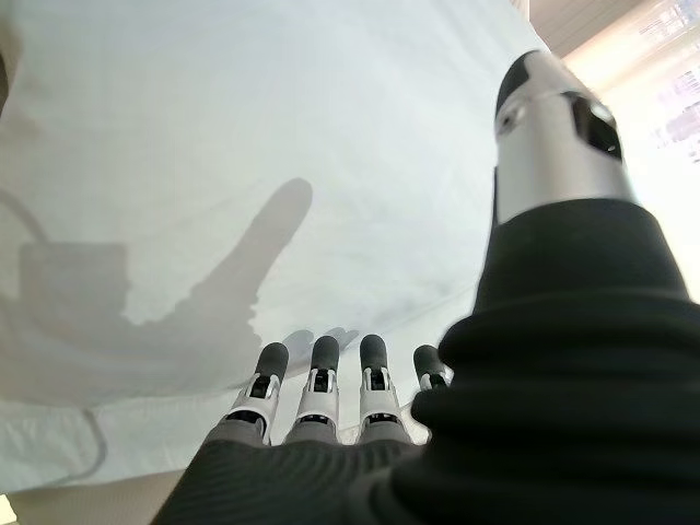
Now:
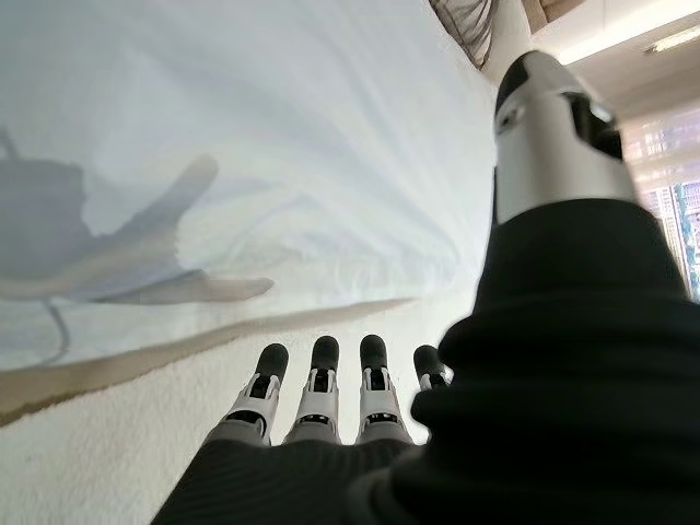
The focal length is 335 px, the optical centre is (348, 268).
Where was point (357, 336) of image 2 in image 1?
hidden
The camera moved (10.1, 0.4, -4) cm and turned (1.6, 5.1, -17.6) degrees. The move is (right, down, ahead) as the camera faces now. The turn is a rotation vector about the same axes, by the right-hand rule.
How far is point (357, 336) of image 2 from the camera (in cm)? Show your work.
Same point in image 1: hidden, so can't triangulate
Depth by eye ≈ 31.5 cm
